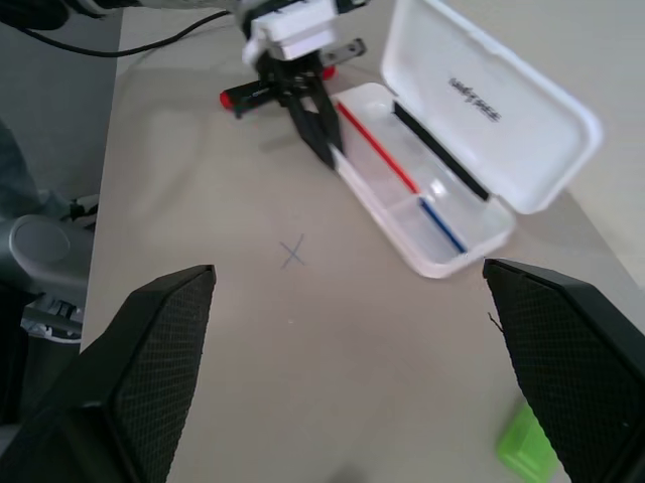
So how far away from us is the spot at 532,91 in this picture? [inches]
10.2 inches

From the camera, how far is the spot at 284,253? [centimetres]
32.4 centimetres

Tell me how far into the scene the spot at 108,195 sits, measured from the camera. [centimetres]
34.2 centimetres

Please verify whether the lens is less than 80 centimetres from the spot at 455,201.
yes

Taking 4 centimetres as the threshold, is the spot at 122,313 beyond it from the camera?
yes

